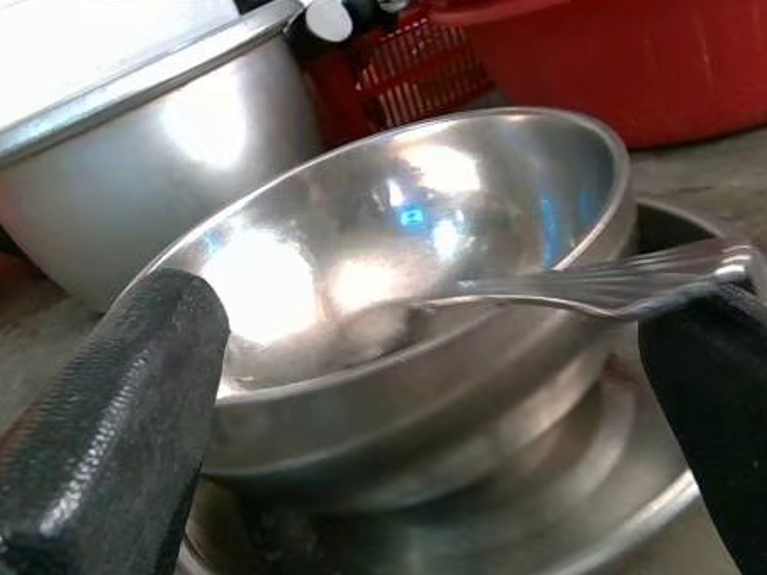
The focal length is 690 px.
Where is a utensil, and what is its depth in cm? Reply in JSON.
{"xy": [117, 168], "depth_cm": 34.0}
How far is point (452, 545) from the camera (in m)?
0.158
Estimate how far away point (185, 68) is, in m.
0.327
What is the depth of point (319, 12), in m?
0.409
